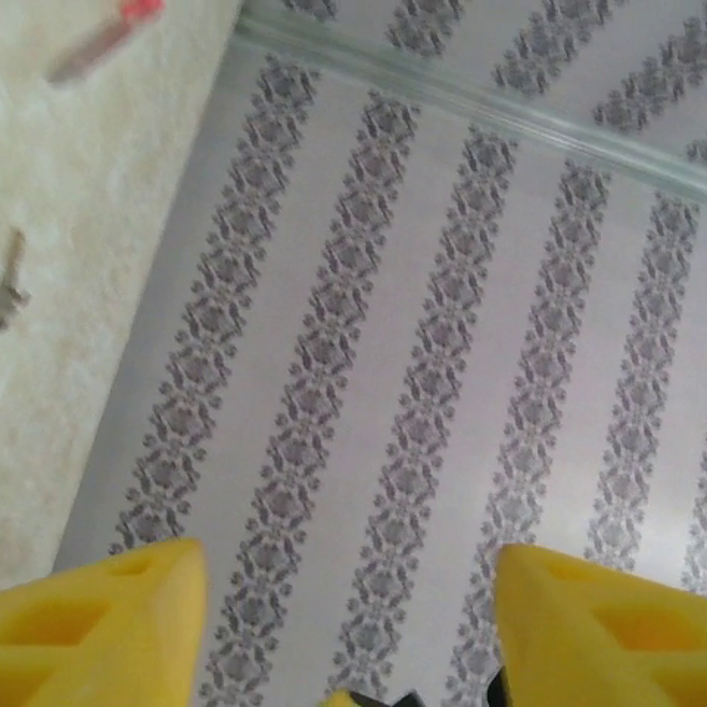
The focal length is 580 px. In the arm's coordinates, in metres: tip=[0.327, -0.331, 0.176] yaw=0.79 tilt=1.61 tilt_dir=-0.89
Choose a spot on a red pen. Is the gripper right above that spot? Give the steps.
Red pen: pixel (114, 37)
Where the gripper would land: left of the picture
Gap right in the picture: about 0.011 m
Gap up in the picture: about -0.315 m
Picture right, in the arm's axes = (cos(yaw), sin(yaw)) = (cos(0.79), sin(0.79)) = (0.704, 0.710)
Picture up, in the arm's axes = (-sin(yaw), cos(yaw)) = (-0.710, 0.704)
Move = gap right * picture right + gap up * picture up = 0.011 * (0.704, 0.710) + (-0.315) * (-0.710, 0.704) = (0.231, -0.214) m
Goal = tip + move = (0.327, -0.331) + (0.231, -0.214) = (0.558, -0.545) m
Length of the move = sqrt(0.231^2 + (-0.214)^2) = 0.315 m
Lined up (within 0.02 m)? 0.315 >= 0.02, so no
